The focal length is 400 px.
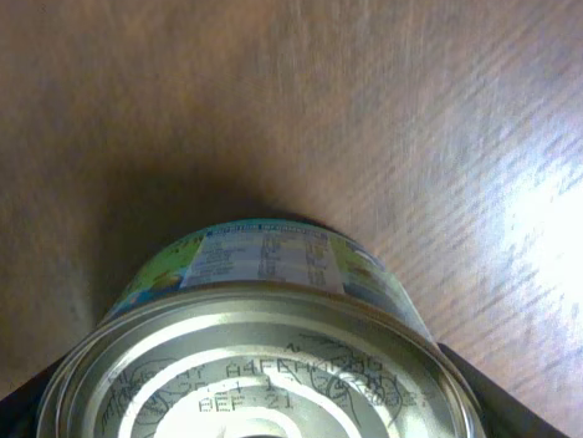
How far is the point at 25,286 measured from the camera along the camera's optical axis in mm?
92

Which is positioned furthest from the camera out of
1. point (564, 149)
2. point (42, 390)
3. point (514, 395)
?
point (514, 395)

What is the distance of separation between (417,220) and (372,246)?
1.1cm

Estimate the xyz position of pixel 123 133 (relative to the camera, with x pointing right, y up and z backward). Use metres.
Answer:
(-0.034, 0.017, -0.080)

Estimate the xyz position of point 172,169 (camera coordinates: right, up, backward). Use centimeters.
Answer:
(-2.5, 1.0, -8.3)

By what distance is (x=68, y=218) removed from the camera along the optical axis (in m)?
0.09

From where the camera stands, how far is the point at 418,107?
0.261 ft

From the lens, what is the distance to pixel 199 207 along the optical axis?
86mm

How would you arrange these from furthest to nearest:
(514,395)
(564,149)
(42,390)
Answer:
1. (514,395)
2. (564,149)
3. (42,390)

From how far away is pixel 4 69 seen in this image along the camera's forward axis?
0.07 meters

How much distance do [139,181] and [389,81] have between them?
0.178ft

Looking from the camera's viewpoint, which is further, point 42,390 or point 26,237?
point 26,237

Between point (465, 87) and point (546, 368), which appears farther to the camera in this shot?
point (546, 368)

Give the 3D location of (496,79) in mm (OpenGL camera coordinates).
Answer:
(38, 26, -78)

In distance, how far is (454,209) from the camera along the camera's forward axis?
0.285 ft

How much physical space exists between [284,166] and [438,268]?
0.135 feet

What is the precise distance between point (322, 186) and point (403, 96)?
0.02 metres

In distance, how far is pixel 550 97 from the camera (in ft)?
0.26

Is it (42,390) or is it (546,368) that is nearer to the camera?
(42,390)

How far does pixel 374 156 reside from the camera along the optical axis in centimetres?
8.3

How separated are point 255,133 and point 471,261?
55mm

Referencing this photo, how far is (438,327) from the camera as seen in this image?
9.7 cm
